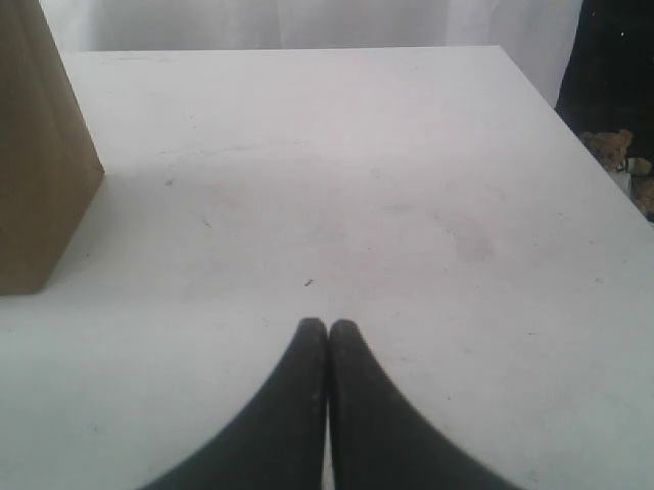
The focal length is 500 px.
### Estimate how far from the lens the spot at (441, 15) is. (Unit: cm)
71.5 cm

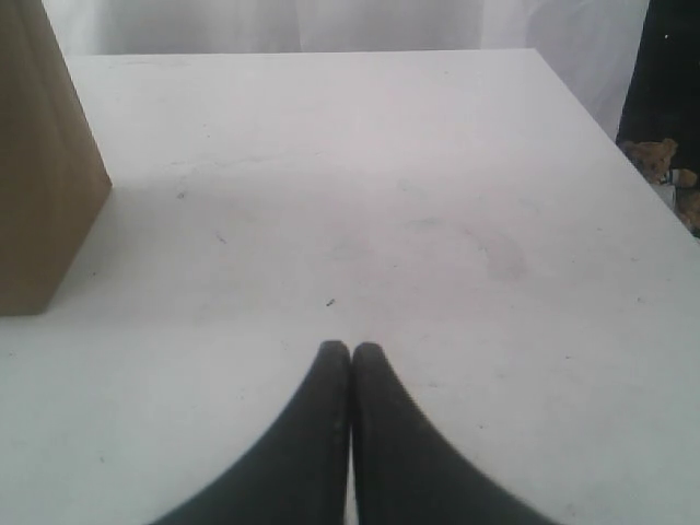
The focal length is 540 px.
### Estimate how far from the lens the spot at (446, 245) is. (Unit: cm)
39.0 cm

